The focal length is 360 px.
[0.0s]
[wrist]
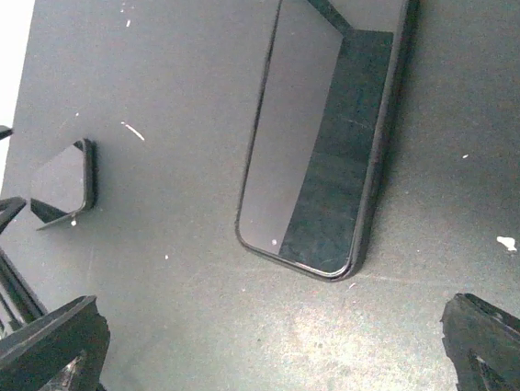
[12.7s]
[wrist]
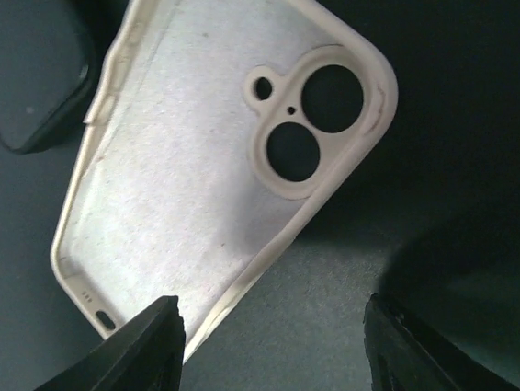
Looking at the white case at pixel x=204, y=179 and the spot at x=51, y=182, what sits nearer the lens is the white case at pixel x=204, y=179.
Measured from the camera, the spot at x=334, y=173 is 3.8 inches away.
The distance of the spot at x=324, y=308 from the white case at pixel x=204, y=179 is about 2.2 inches.
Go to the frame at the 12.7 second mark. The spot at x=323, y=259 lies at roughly 4.2 inches from the camera.
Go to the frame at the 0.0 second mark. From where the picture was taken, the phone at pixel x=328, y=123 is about 6.9 inches away.
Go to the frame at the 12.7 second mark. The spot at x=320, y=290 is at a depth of 4.3 inches.
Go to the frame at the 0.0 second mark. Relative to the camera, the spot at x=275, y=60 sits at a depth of 7.8 inches.
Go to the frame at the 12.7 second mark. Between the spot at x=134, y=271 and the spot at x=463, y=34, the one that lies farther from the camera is the spot at x=134, y=271.
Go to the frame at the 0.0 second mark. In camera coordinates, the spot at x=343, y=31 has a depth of 6.8 inches.
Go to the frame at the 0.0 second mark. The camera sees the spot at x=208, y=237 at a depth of 9.4 inches.
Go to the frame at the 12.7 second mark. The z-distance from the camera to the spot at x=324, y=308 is 4.3 inches.
